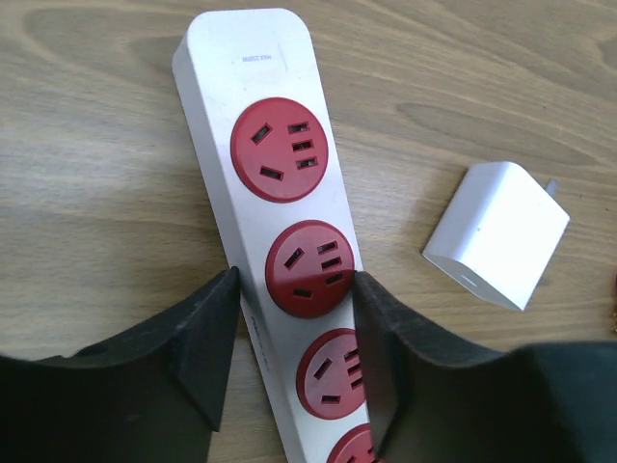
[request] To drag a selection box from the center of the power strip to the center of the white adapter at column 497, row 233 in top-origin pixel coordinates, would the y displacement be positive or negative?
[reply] Positive.
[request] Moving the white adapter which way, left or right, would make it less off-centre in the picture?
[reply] Left.
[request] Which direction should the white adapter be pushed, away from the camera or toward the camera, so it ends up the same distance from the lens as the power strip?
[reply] Toward the camera.
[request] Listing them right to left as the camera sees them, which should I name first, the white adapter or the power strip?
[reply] The white adapter.
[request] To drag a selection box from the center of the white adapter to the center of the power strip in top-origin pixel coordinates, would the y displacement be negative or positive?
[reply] Negative.
